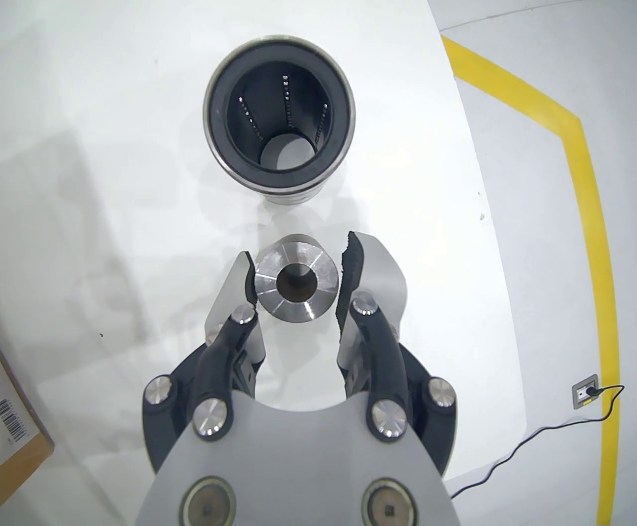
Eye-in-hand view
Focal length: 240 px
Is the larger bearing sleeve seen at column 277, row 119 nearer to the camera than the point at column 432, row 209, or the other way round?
The larger bearing sleeve seen at column 277, row 119.
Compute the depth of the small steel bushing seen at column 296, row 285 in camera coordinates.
10.4 centimeters.
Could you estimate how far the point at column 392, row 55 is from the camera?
13.5 centimeters.
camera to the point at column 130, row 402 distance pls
16.7 centimeters.
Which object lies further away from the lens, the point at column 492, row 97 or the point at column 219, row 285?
The point at column 492, row 97.
